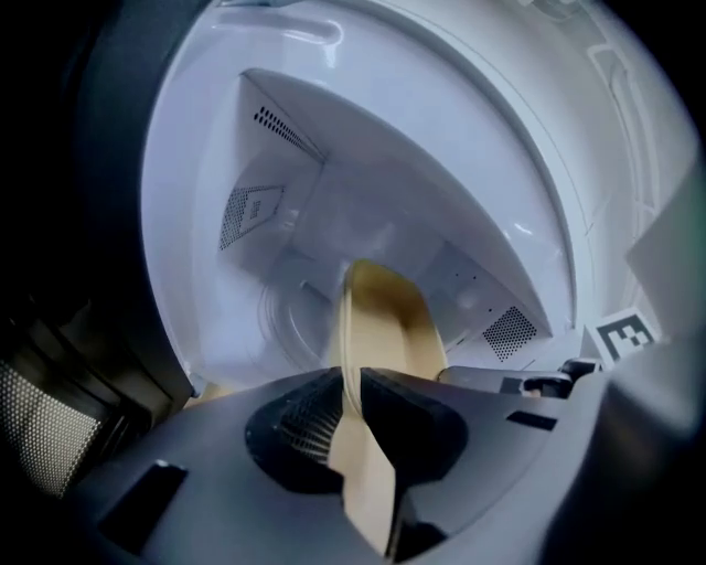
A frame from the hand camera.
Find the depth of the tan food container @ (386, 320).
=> 8.1 inches
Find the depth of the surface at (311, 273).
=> 11.7 inches
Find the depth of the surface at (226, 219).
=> 4.5 inches
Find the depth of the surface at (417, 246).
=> 12.9 inches
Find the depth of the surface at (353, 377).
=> 4.1 inches
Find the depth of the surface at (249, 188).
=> 4.8 inches
